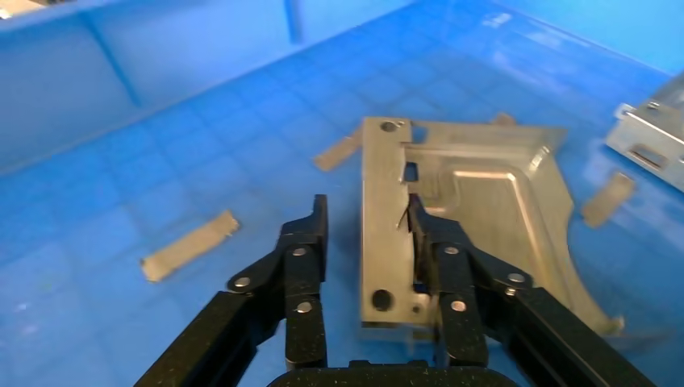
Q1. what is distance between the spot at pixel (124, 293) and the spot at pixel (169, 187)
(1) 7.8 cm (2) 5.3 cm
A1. 1

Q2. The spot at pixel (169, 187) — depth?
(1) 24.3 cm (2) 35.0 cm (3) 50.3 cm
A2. 1

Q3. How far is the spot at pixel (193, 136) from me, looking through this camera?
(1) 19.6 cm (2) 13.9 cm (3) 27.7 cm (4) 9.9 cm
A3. 3

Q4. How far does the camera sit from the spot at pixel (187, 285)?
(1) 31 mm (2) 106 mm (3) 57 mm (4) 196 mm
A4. 4

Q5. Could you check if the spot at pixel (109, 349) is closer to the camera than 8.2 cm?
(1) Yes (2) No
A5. 2

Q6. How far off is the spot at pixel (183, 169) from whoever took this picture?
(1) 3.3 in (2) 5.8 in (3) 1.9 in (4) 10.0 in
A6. 4

